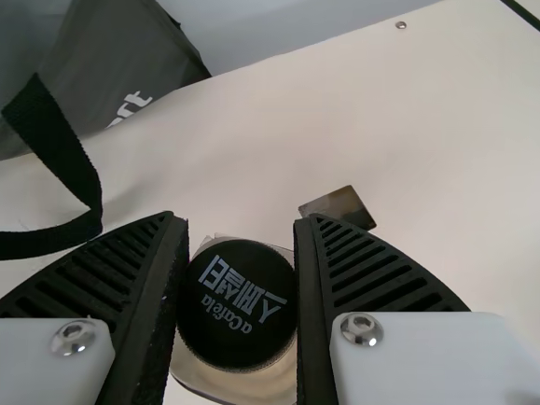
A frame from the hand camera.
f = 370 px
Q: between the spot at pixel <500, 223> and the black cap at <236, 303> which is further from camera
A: spot at pixel <500, 223>
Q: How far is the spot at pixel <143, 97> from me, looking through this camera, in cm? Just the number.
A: 38.5
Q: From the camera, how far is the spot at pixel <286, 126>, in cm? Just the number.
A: 40.8
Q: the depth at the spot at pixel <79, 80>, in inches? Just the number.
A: 10.5
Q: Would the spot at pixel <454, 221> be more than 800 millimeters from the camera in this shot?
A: no
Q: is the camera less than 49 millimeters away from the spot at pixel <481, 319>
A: no
